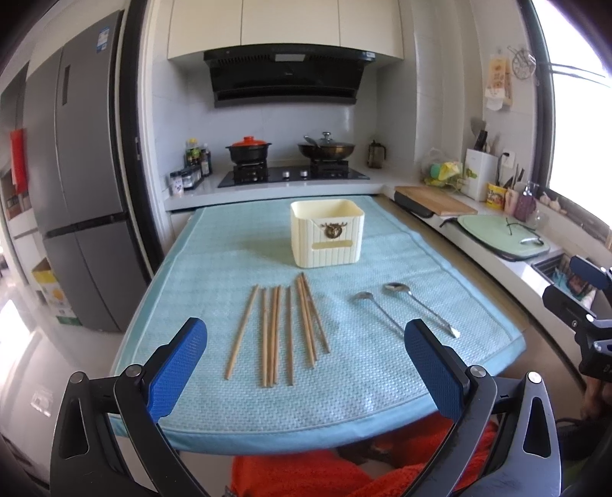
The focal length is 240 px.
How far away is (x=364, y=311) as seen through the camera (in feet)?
1.407

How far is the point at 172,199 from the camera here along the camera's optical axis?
92.4 cm

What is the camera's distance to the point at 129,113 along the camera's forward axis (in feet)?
2.047

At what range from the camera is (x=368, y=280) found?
51.4cm

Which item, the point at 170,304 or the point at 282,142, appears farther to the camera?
the point at 282,142

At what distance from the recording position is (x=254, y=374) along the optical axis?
31.2 cm

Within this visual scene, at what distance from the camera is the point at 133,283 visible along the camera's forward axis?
100.4 centimetres

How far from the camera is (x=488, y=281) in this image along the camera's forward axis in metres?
0.483

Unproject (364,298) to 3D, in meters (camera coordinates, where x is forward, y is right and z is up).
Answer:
(0.447, 0.118, -0.089)

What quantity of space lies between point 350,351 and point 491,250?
0.475 meters

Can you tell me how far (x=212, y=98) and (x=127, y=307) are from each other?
53.91 inches

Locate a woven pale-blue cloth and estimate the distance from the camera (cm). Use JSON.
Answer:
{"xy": [230, 260], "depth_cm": 59.2}

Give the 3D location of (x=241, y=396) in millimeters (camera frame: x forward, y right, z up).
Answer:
(276, -86, -199)

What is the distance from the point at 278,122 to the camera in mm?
1339

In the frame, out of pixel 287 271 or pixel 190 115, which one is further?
pixel 190 115

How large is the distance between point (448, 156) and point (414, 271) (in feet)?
2.974

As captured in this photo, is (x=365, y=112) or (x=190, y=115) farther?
(x=365, y=112)

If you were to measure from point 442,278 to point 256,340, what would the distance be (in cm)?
44.6
